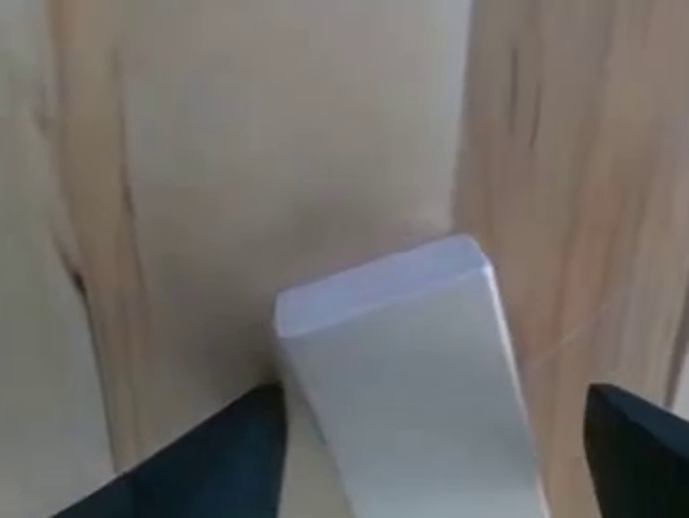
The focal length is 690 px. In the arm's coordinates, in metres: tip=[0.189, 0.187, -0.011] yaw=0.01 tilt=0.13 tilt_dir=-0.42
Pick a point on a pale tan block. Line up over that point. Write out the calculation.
Pale tan block: at (420, 434)
Spot straight below the gripper: (440, 414)
Error right in the picture ≈ -0.005 m
Error up in the picture ≈ 0.003 m
Picture right, in the arm's axes = (cos(yaw), sin(yaw)) = (cos(0.01), sin(0.01)) = (1.000, 0.010)
Picture up, in the arm's axes = (-sin(yaw), cos(yaw)) = (-0.010, 1.000)
Move = error right × picture right + error up × picture up = -0.005 × (1.000, 0.010) + 0.003 × (-0.010, 1.000) = (-0.005, 0.003) m
New position = tip + move = (0.189, 0.187) + (-0.005, 0.003) = (0.184, 0.190) m
Distance to move = √((-0.005)² + 0.003²) = 0.006 m
Already lined up (within 0.02 m)? 0.006 < 0.02, so yes
